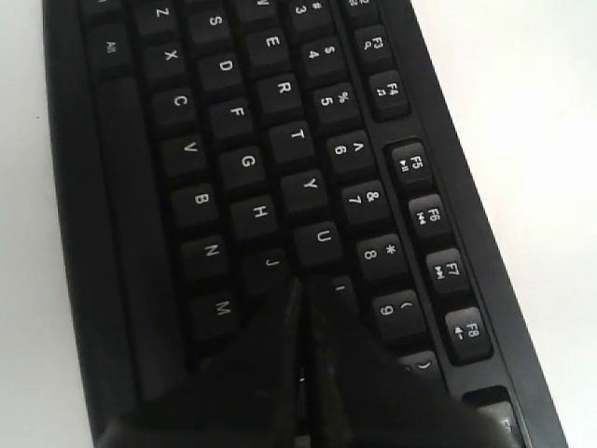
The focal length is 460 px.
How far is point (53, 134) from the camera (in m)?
0.174
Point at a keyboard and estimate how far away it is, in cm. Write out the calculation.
Pixel: (234, 140)
Opposite edges: (61, 224), (487, 224)
Size in pixels = 487 - 61 = 426 px
Real size ≈ 14.9 cm
Depth = focal length × real size / size in pixels = 460 × 14.9 / 426 = 16.1 cm
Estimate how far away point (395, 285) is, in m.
0.150
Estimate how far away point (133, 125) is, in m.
0.166
